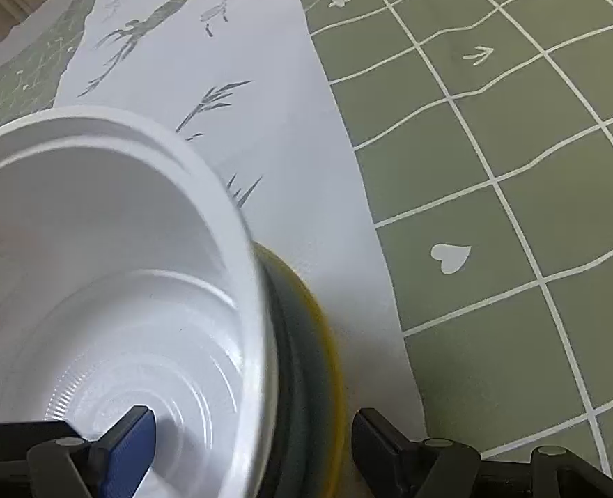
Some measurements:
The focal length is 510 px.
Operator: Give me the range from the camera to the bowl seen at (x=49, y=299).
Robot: 0.153 m
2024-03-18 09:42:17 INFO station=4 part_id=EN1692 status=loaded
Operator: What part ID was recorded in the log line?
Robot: The part ID is EN1692.
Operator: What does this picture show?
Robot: A white bowl sits over a darker, yellow-rimmed dish on a patterned cloth, with dark gripper fingers at the bottom edge.
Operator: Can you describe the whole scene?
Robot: An empty white bowl fills the left side, with a dark grey-green dish with a yellow rim showing beside it. Under them is a white strip with grey plant drawings, lying over a green cloth with white grid lines and small printed shapes. Parts of a black gripper reach in from the bottom.
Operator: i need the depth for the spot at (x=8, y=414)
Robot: 0.150 m
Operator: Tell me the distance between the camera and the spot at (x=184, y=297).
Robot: 0.147 m
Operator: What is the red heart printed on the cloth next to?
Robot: The heart printed on the cloth is white, not red, and it sits inside a green square near the white strip.
